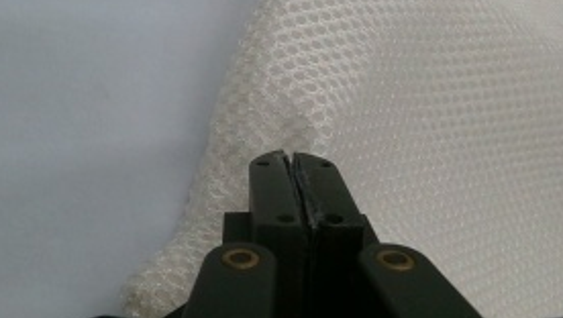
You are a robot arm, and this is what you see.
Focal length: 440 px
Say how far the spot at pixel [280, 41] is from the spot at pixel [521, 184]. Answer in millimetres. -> 129
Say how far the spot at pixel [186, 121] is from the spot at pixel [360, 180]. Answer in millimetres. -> 63
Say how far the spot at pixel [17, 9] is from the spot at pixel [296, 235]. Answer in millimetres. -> 119
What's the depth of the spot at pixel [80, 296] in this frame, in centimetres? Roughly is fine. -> 11
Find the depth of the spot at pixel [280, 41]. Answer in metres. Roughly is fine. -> 0.14
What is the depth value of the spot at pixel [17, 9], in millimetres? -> 136
